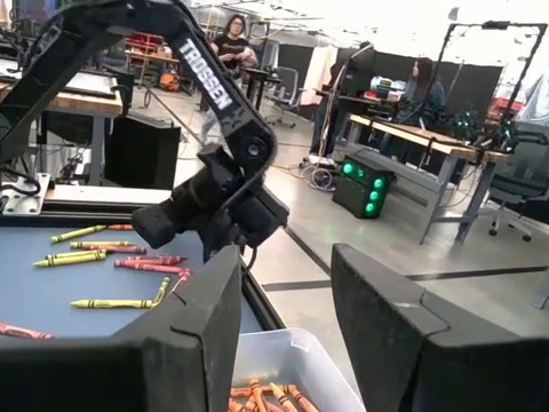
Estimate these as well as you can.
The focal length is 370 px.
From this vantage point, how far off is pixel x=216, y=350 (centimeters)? About 7.2 centimeters from the camera.
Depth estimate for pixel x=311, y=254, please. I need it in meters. Estimated at 2.556 meters.
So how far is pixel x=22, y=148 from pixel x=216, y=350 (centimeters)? About 59.0 centimeters apart.
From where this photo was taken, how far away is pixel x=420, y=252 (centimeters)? It's roughly 300.6 centimeters from the lens.
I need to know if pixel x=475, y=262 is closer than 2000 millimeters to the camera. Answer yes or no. No
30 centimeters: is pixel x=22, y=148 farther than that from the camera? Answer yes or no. Yes
